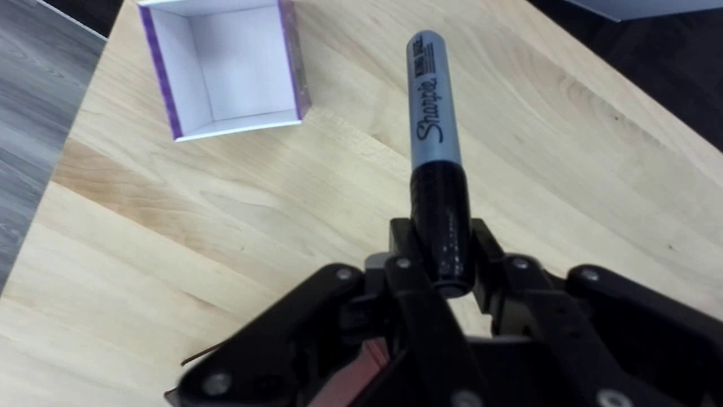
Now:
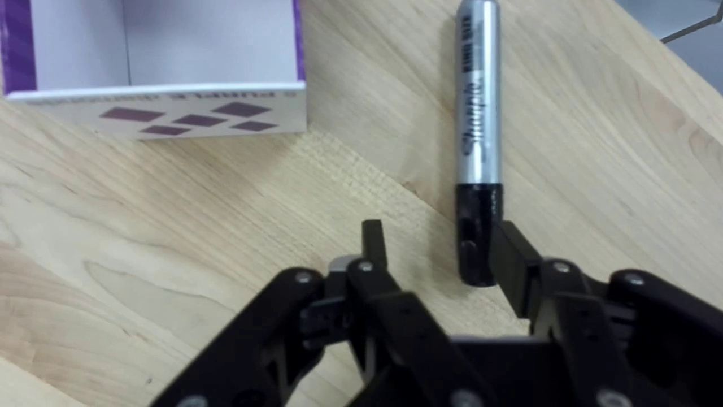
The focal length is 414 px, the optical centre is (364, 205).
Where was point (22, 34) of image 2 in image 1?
[173, 109]
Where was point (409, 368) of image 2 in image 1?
on the gripper
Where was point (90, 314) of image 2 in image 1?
[208, 217]
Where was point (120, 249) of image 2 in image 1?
[217, 183]
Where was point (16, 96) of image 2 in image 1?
[179, 140]
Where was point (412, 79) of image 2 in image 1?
[374, 68]
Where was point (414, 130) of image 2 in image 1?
[377, 101]
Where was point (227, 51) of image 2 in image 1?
[258, 64]
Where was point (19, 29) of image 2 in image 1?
[172, 108]
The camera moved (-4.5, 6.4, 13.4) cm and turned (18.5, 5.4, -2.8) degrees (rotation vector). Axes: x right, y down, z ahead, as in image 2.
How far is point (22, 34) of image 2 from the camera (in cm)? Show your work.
Match in image 1: (173, 109)
Lens distortion: small
Corrected for the turn = (173, 109) rotated by (-18.5, -5.4, 2.8) degrees = (131, 233)
Shift in y = 233 - 34 = 199 px
Pixels from centre = 233 - 205 = 28 px
Depth = (focal length · move down - pixels from centre · move ahead) / shift = (414 · 6.4 - 28 · 13.4) / 199 = (2649.6 - 375.2) / 199 = 2274.4 / 199 = 11.4 cm
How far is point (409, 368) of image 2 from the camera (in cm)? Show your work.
Match in image 1: it moves with the camera, so can't triangulate
Estimated depth ≈ 7.8 cm
